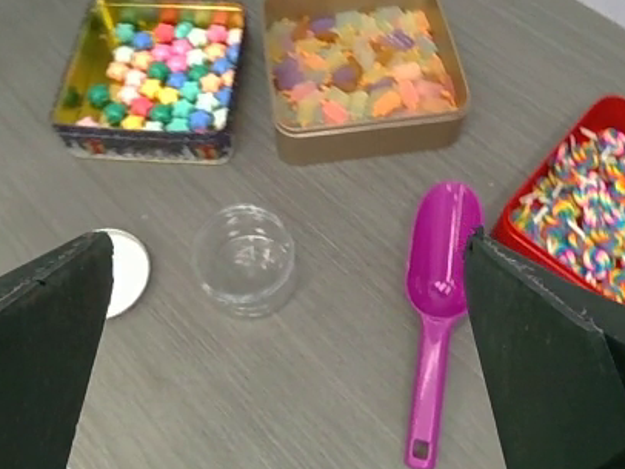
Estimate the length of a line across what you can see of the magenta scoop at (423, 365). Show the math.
Physical size ~ 22.3 cm
Endpoints: (407, 463), (454, 184)
Size in pixels = sqrt((454 - 407)**2 + (463 - 184)**2) = 283 px
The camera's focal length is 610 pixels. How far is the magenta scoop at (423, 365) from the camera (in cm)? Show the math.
Depth = focal length * physical size / size in pixels = 610 * 22.3 / 283 = 48.1 cm
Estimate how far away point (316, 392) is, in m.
0.484
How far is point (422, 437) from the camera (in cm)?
44.0
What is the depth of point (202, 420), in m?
0.477
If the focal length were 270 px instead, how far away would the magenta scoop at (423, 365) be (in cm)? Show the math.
Depth = focal length * physical size / size in pixels = 270 * 22.3 / 283 = 21.3 cm
